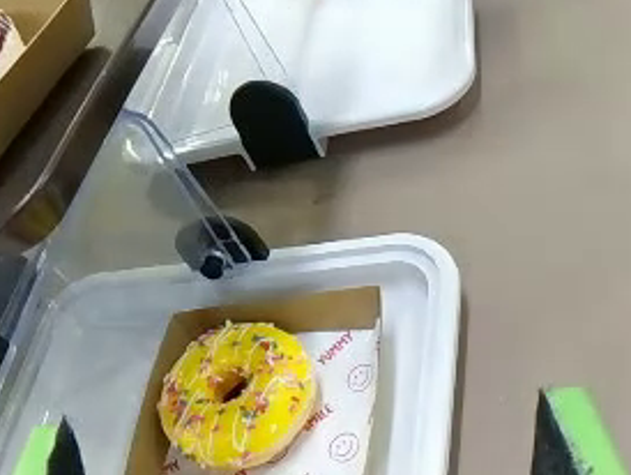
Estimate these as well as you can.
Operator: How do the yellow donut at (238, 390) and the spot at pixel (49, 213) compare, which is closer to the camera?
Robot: the spot at pixel (49, 213)
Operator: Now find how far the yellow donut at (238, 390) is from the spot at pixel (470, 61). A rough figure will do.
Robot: 29 cm
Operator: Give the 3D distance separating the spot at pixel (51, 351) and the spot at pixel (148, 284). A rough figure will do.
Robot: 9 cm
